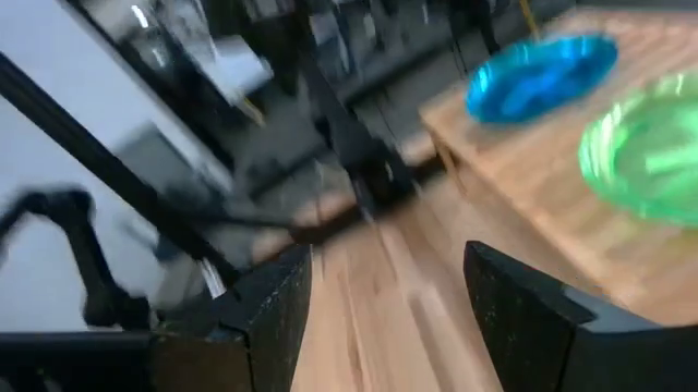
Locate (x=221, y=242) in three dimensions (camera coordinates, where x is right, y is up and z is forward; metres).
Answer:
(-0.276, -0.092, 0.727)

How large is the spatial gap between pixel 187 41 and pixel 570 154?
0.34 m

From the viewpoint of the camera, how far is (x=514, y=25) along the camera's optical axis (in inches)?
114.93

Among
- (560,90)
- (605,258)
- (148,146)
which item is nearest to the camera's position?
(605,258)

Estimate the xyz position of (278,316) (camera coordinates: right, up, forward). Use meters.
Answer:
(-0.016, -0.025, 0.073)

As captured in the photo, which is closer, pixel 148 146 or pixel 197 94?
pixel 148 146

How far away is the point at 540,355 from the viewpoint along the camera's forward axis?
69 mm

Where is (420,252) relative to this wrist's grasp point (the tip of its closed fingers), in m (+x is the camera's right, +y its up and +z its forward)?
(0.091, -0.068, 0.452)

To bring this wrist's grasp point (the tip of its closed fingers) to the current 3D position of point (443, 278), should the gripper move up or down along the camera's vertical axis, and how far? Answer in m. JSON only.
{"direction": "down", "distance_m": 0.095}

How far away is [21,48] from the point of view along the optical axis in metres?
2.48

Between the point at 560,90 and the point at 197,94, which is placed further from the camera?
the point at 197,94

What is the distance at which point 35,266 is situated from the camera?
247.5 centimetres

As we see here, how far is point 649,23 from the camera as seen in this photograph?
38.1 cm

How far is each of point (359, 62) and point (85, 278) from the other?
0.84 m

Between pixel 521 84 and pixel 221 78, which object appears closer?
pixel 521 84

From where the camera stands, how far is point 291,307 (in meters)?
0.08

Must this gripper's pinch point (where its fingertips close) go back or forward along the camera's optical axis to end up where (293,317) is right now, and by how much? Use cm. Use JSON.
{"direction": "back", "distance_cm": 2.5}

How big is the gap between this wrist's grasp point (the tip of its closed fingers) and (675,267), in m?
0.19

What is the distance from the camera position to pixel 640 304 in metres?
0.19

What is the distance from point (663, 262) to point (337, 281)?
0.48 meters

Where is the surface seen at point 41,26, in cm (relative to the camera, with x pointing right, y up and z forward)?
(-236.7, 128.7, 265.0)

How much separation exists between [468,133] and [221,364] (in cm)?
40.9

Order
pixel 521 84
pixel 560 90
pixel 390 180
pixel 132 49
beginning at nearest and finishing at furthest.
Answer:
pixel 560 90 → pixel 521 84 → pixel 390 180 → pixel 132 49

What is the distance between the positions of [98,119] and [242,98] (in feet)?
3.61

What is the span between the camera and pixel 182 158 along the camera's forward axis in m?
2.30

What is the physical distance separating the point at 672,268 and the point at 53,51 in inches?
144.11

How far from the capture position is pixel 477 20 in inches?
100.19
